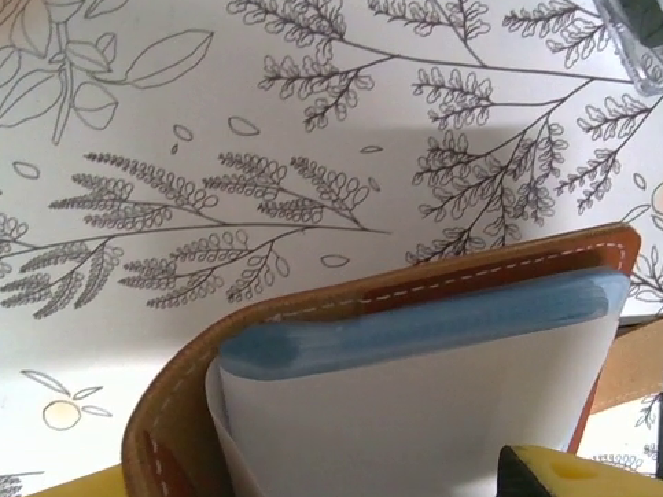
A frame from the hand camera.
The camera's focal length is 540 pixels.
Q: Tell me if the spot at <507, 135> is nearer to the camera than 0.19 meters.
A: yes
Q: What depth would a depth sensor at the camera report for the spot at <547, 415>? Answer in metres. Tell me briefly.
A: It's about 0.103 meters away.
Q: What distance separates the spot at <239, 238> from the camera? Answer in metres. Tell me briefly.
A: Depth: 0.125 meters.
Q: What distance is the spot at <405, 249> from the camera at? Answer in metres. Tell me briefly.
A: 0.129 meters or so.
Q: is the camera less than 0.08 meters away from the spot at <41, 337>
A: no
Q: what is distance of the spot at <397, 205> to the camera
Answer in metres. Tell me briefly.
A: 0.128 meters, roughly.
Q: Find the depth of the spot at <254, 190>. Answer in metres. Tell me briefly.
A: I'd say 0.124 meters.
